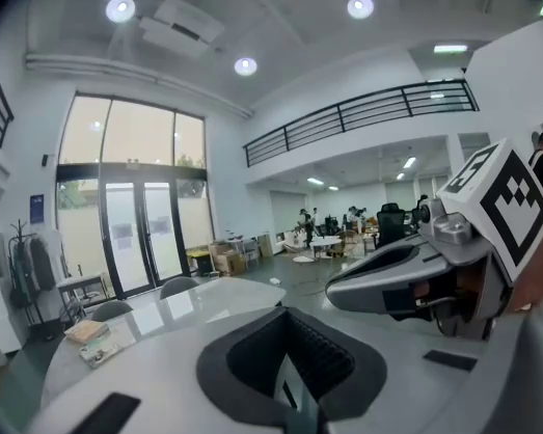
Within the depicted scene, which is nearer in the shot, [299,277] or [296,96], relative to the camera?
[299,277]

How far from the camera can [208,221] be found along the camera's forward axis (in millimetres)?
4447

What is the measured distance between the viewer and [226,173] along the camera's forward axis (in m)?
4.691

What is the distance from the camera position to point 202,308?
0.720m

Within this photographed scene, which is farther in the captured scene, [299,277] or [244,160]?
[244,160]

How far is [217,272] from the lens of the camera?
144.49 inches

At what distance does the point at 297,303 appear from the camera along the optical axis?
191.5 centimetres

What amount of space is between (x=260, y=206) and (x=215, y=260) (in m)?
2.629

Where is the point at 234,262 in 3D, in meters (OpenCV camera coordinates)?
(-0.916, 1.084, 3.664)

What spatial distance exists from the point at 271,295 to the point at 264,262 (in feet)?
12.392

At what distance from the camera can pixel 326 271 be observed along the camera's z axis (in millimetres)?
2893

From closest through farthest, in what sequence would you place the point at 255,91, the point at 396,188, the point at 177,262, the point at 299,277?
1. the point at 299,277
2. the point at 177,262
3. the point at 255,91
4. the point at 396,188

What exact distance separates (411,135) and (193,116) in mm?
5666

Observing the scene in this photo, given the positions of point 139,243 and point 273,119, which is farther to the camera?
point 273,119

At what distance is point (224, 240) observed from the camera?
4.082 m

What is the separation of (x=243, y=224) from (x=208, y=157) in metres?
2.309

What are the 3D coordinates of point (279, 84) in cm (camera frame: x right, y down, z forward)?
(17.8, -410.2, 409.9)

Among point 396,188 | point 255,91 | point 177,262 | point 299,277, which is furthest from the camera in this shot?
point 396,188

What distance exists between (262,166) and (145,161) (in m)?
3.128

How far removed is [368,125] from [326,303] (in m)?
3.591

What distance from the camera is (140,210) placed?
3051 millimetres

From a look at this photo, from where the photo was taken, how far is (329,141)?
11.036ft

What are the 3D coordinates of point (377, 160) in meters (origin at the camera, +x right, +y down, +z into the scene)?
(3.088, -1.742, 3.950)
